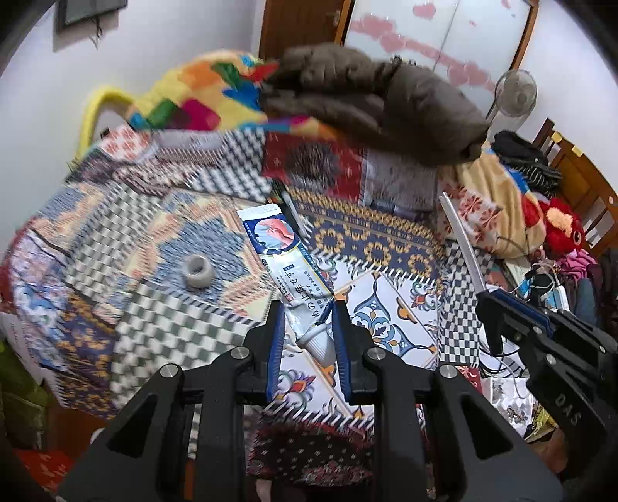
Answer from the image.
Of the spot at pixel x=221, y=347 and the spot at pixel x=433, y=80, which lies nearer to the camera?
spot at pixel x=221, y=347

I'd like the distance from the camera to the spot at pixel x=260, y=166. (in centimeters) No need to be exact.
46

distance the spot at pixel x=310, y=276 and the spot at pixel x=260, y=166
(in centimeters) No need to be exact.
40

